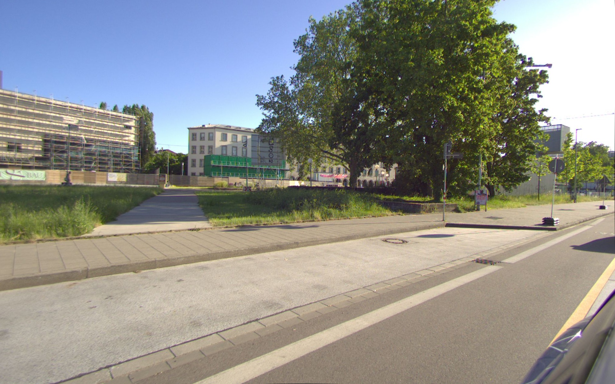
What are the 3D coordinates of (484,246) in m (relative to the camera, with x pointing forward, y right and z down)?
(8.73, 4.97, 1.54)

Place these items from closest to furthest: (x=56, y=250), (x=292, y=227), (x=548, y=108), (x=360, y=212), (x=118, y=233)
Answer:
(x=56, y=250) < (x=118, y=233) < (x=292, y=227) < (x=360, y=212) < (x=548, y=108)

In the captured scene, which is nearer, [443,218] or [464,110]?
[443,218]

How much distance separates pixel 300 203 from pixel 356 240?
5.27m

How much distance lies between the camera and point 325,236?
8515 mm

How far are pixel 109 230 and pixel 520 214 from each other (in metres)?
19.1

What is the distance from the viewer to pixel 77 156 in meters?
76.9

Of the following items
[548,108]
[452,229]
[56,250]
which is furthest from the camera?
[548,108]

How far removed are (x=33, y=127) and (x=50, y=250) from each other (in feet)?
284

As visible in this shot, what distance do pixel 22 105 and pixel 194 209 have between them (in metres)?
82.6

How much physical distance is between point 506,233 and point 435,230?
8.14 ft

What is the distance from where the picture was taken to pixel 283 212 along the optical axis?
499 inches

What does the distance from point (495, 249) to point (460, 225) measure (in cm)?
502

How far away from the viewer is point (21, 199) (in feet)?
44.1

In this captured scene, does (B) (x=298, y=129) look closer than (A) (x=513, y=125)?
No

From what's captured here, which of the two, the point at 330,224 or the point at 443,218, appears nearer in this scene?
the point at 330,224

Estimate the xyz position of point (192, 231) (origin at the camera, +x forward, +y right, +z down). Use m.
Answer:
(8.28, -2.88, 1.08)

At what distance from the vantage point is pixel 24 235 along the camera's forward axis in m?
6.57

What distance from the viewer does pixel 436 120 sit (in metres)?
17.7

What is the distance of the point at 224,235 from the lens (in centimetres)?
798

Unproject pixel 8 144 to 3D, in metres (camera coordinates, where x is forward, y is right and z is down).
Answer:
(67.32, -62.39, -8.88)

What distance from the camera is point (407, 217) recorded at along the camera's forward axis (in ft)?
45.1

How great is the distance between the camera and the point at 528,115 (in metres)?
31.8
